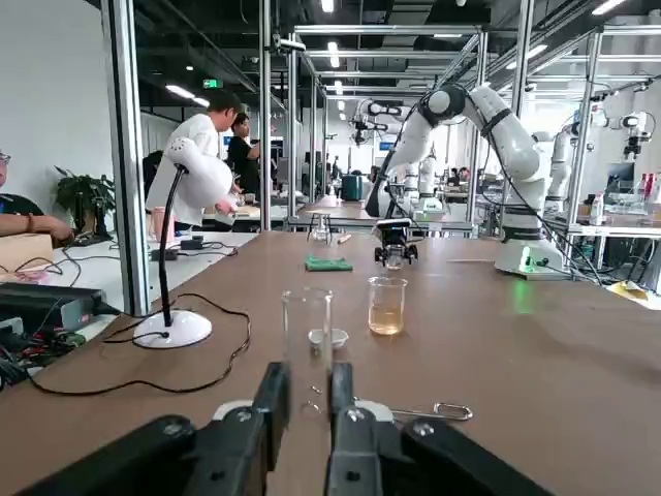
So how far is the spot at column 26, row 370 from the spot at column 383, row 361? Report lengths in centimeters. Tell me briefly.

54.8 cm

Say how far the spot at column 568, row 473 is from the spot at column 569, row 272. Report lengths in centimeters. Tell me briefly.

About 95.5 cm, straight-line.

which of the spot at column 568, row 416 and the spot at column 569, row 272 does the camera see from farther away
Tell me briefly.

That would be the spot at column 569, row 272.

